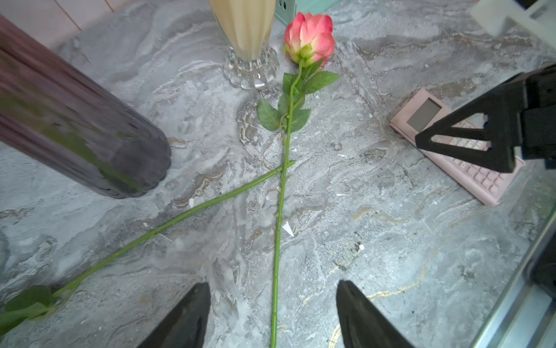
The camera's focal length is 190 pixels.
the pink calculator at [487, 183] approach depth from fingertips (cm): 15.8
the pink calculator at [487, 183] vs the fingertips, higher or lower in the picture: higher
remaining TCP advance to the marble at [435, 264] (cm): 10.5
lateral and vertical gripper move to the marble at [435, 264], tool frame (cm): right 19.8 and down 10.7
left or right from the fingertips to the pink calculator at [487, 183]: right
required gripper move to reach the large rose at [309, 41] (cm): right 5.2, up 12.5 and forward 26.3
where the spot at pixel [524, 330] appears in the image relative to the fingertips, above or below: below
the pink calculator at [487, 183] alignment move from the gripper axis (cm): right 27.7 and down 3.0
